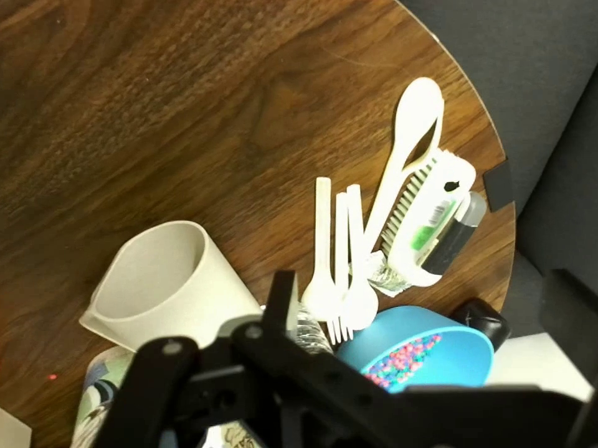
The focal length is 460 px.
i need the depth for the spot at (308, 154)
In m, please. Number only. 0.327
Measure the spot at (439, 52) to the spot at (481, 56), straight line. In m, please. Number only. 0.947
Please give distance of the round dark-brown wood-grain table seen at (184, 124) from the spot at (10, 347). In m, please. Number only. 0.209
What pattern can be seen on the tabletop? The tabletop has a streaky brown wood-grain pattern.
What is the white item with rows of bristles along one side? A scrubbing brush
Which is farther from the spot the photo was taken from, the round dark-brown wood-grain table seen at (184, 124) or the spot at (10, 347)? spot at (10, 347)
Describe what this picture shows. Seen from above past black gripper parts, a round wooden table holds a pale pitcher-like cup, white utensils, a brush and a blue bowl of small pink, purple and blue pieces.
